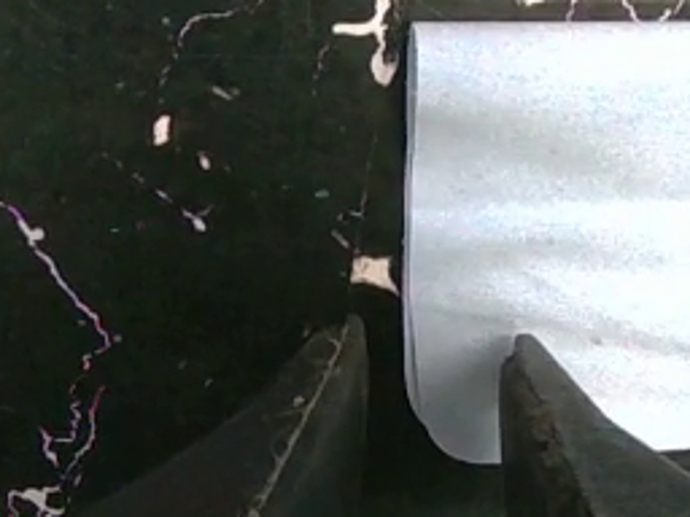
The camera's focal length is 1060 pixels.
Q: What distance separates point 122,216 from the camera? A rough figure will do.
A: 0.14 m.
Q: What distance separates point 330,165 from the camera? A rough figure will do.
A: 0.14 m.
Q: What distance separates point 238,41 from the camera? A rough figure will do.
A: 0.13 m.
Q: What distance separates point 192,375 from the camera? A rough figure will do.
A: 0.15 m.
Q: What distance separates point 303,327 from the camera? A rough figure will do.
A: 0.15 m.
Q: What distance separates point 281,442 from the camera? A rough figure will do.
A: 0.10 m.
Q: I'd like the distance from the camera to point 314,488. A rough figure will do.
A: 0.10 m.
